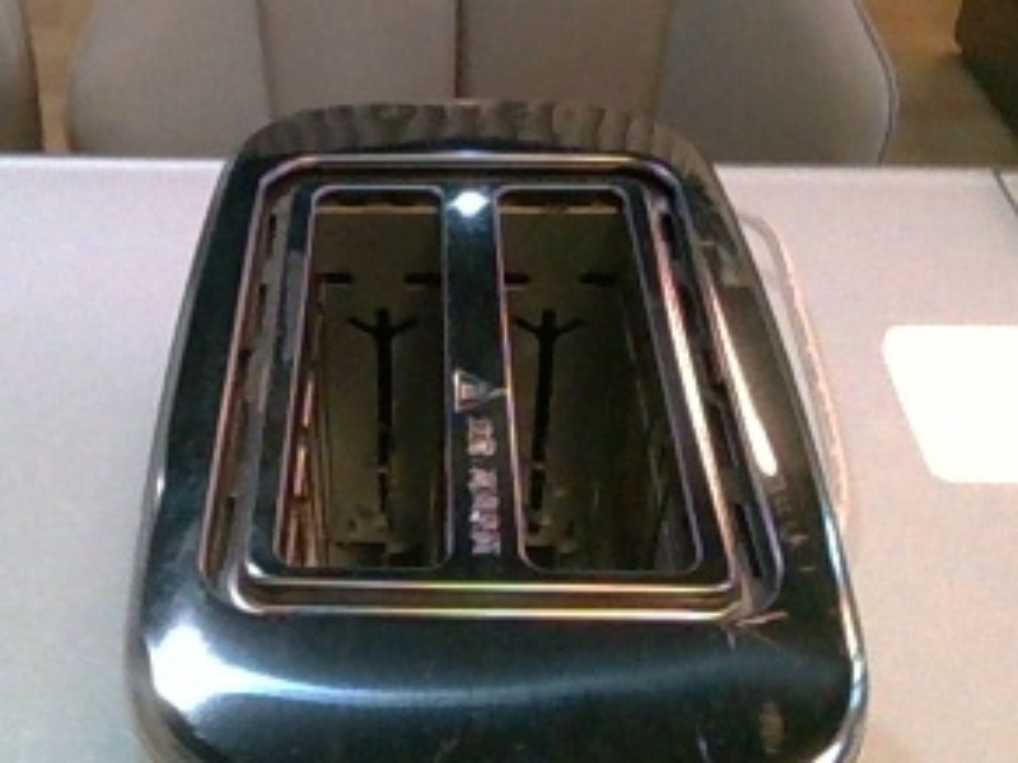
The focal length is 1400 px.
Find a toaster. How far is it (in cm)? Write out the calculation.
Pixel: (498, 635)
Endpoints: (141, 553), (841, 553)
Apparent size = 841 - 141 = 700 px
Physical size ~ 15.0 cm
Depth = focal length * physical size / apparent size = 1400 * 15.0 / 700 = 30.0 cm
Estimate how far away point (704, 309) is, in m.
0.365
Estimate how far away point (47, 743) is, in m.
0.474
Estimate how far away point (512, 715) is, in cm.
26.2
